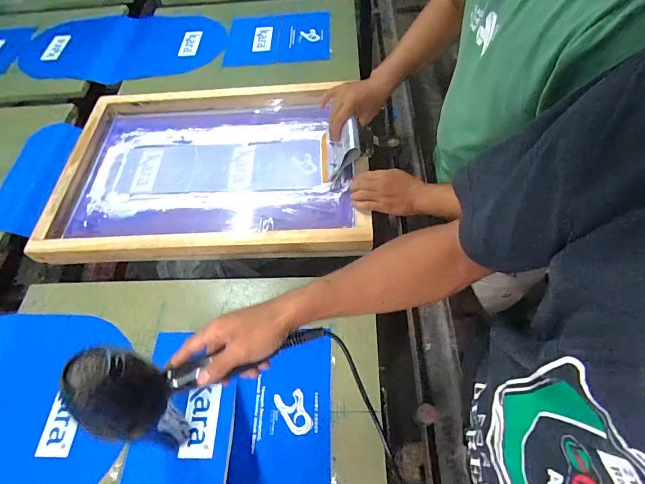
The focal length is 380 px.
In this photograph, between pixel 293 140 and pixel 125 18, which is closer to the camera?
pixel 293 140

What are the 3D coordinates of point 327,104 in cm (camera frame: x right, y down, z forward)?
(1.2, -32.3, 88.5)

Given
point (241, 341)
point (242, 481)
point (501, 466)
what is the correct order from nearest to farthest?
point (501, 466)
point (241, 341)
point (242, 481)

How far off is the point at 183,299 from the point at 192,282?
0.110 ft

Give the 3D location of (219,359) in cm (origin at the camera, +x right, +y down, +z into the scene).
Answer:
(-11.0, 12.6, 40.1)

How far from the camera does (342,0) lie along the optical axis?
1.098m

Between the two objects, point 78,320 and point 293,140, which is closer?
point 78,320

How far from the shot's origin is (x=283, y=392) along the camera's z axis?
57.4 cm

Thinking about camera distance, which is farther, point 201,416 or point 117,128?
point 117,128

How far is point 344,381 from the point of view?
579 millimetres

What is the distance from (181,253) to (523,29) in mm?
620

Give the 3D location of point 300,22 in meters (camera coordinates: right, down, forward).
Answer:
(-0.062, -0.625, 1.070)

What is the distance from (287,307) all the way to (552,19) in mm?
409

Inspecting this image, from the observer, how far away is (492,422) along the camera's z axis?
358 millimetres

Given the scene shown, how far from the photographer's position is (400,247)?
429mm

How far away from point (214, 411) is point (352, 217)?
0.413 metres

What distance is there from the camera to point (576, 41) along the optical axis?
1.178ft

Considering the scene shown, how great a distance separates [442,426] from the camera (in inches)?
20.94

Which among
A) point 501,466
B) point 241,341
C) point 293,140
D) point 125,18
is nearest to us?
point 501,466

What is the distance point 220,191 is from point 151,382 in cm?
46.7

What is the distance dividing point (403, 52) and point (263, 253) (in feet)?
1.600

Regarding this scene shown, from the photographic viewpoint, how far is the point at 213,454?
537mm

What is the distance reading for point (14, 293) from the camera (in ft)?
2.533
